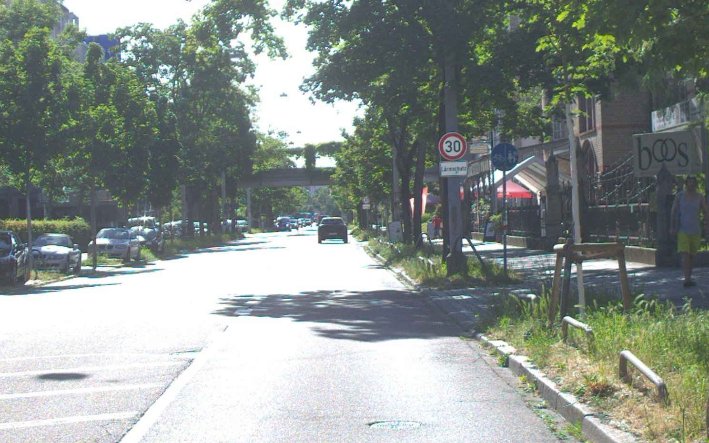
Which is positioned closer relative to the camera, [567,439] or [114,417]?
[567,439]

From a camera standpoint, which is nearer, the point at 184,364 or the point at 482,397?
the point at 482,397

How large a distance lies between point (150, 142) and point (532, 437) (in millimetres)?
64259

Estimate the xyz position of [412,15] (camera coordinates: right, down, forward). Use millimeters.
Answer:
(1182, -4188, 33518)

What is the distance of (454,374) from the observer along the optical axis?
577 inches

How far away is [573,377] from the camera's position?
1306 cm

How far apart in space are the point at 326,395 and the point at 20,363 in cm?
416

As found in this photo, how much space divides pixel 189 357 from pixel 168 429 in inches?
203

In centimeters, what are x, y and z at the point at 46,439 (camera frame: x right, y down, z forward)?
(-198, 140, 1046)

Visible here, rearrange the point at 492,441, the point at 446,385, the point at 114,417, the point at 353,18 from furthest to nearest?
the point at 353,18 > the point at 446,385 > the point at 114,417 > the point at 492,441

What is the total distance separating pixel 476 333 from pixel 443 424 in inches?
324

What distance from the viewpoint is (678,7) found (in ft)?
35.6

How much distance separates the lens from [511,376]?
14625mm

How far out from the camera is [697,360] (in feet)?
36.6

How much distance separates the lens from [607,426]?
10.6 metres

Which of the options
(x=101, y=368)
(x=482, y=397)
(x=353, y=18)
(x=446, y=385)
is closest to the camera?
(x=482, y=397)

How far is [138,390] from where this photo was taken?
13.5m

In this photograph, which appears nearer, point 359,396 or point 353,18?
point 359,396

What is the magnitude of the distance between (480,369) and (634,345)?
6.09 ft

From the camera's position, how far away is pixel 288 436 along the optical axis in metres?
10.7

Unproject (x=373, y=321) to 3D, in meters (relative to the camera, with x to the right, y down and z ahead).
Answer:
(0.26, 1.32, 21.71)

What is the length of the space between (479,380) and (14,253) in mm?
31132

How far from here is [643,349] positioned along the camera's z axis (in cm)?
1246
